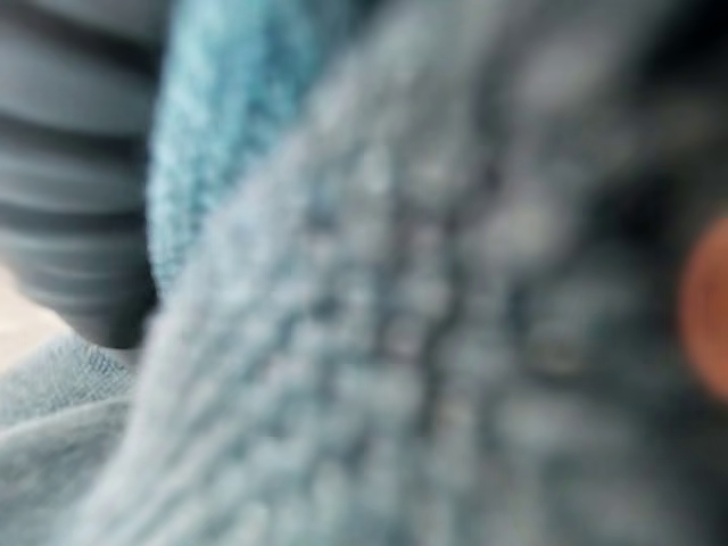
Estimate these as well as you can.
(1) Less than 0.1 m between the lens and the spot at pixel (528, 371)? Return a boolean.
Solution: True
(2) Less than 0.06 m between the lens and the spot at pixel (358, 404)? Return a boolean.
Solution: False
(3) Less than 0.1 m between the lens and the spot at pixel (484, 404)? Return a boolean.
Solution: True
